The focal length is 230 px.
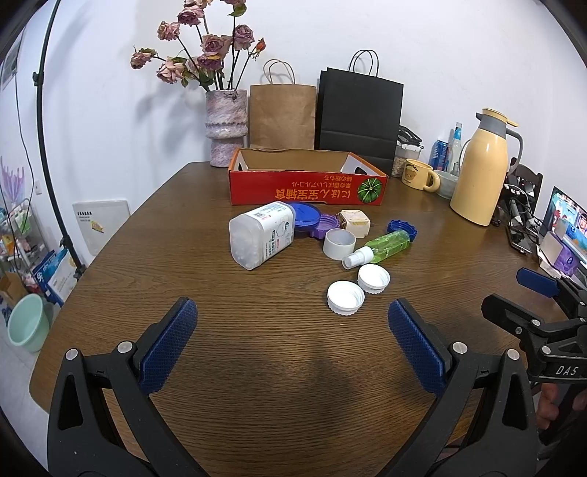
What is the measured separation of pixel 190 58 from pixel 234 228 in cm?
58.9

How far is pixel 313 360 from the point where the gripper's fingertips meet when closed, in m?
0.097

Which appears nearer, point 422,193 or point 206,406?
point 206,406

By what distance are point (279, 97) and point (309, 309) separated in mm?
610

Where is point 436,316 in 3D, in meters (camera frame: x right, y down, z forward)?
(0.176, 0.103, 0.221)

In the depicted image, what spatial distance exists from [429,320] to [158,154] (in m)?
0.901

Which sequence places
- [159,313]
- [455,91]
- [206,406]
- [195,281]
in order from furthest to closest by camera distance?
[455,91], [195,281], [159,313], [206,406]

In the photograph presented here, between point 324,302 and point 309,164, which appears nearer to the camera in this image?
point 324,302

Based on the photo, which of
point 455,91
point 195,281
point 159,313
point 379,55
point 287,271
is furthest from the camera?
point 455,91

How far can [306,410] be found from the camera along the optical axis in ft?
0.455

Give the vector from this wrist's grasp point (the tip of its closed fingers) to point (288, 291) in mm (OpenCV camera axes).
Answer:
(-3, 33, 122)

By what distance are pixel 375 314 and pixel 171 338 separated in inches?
8.46

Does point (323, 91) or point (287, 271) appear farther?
point (323, 91)

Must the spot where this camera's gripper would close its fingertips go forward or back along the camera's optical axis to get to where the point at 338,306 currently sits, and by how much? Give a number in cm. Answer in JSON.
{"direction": "forward", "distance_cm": 9.0}

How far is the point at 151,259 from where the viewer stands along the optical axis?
0.275 meters

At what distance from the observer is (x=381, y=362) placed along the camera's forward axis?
0.578 feet

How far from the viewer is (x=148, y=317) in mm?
197

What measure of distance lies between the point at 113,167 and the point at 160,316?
849 millimetres

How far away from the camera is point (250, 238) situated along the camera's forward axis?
25.3 centimetres

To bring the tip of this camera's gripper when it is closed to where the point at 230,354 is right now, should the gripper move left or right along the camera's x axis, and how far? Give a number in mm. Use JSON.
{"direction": "left", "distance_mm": 55}

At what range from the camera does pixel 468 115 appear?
0.654 metres

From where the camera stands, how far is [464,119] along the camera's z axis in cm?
66.7

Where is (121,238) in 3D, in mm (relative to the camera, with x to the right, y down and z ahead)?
(-293, 11, 309)

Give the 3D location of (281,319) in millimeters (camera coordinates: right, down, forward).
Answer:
(-11, 89, 219)

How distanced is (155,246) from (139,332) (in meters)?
0.158

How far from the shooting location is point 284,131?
0.638 metres

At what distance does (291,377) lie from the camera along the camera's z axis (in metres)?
0.166
